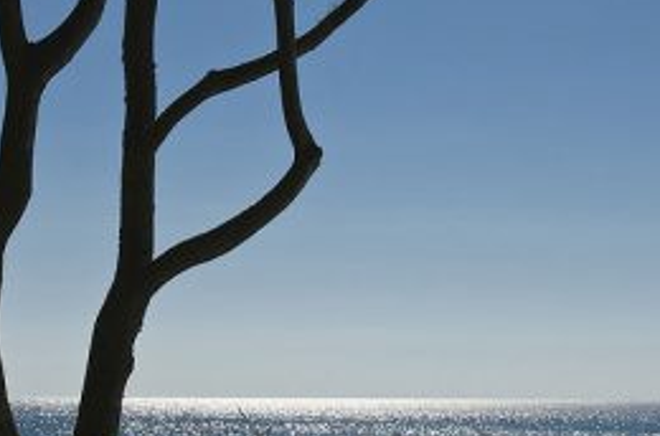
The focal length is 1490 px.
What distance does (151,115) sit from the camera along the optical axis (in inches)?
406

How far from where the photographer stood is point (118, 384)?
10026 mm

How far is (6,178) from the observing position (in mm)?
10096

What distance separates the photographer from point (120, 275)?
10067mm

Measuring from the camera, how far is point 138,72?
34.1ft

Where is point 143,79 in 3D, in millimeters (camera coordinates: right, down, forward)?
(-1309, -970, 10377)

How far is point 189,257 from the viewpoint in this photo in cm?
991

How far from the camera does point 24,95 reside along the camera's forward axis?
33.2ft

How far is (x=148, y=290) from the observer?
999cm

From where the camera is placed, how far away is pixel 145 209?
1016 cm

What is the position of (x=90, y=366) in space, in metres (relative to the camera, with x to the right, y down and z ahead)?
(-1.63, 1.01, 10.07)

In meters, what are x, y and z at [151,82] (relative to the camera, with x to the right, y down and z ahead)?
(-1.26, -0.95, 10.40)
